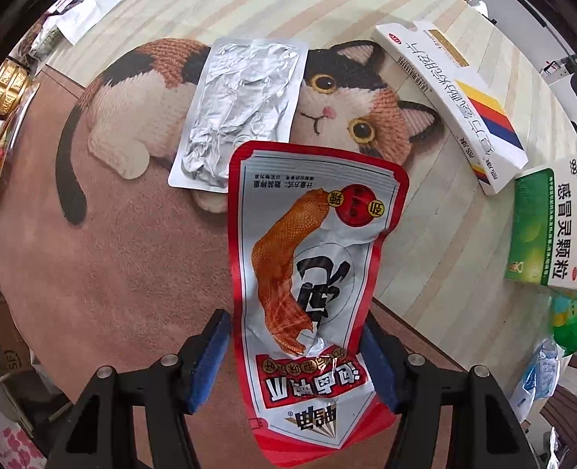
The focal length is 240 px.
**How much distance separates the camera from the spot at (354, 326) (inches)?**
approx. 3.7in

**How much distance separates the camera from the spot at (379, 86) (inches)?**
approx. 4.9in

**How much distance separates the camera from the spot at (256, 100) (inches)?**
approx. 4.8in

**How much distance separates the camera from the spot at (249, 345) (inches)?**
approx. 3.7in

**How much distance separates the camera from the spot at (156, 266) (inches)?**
approx. 4.8in

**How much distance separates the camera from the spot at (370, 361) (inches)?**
approx. 3.2in

